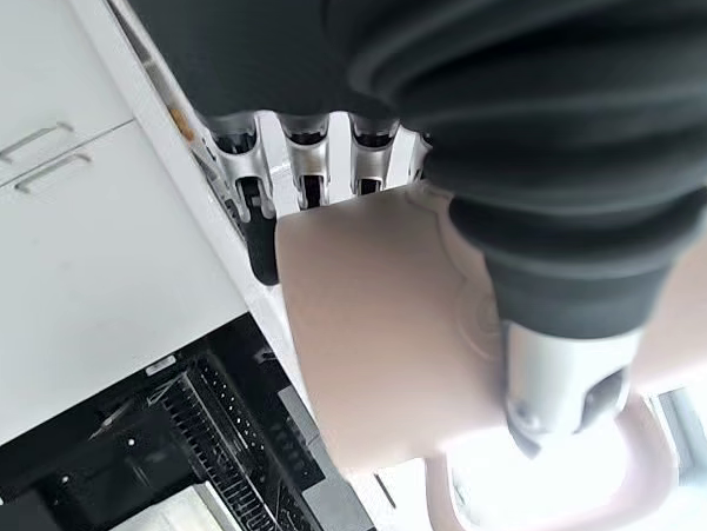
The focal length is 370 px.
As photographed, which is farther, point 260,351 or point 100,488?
point 260,351

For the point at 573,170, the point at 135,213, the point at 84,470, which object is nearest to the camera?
the point at 573,170

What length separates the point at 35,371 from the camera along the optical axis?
705 millimetres

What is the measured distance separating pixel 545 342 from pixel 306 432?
0.788 m

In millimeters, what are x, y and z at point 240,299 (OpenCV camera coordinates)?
(-224, 70, 735)

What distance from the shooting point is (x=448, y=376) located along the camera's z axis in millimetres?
103

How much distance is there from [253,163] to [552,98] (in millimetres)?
92

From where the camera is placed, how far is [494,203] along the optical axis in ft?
0.213

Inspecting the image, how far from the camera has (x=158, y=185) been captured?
0.704 metres

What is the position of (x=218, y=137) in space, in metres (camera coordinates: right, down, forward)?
(-0.037, -0.035, 0.105)

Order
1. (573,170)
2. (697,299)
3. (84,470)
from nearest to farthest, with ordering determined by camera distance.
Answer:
(573,170) < (697,299) < (84,470)

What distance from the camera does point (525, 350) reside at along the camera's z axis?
0.081m

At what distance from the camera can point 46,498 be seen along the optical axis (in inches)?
19.12

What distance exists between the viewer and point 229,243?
700 mm

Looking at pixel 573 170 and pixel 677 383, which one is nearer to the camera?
pixel 573 170

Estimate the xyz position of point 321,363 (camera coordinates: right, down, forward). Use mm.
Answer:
(-9, 28, 103)

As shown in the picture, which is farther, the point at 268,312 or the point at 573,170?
the point at 268,312

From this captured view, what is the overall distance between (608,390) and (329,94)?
3.52 inches

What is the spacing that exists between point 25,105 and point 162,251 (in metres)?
0.335

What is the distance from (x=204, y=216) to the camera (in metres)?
0.706

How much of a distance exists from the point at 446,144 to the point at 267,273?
8.5 cm

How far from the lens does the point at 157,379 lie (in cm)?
72.8

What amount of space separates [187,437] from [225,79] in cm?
55.6
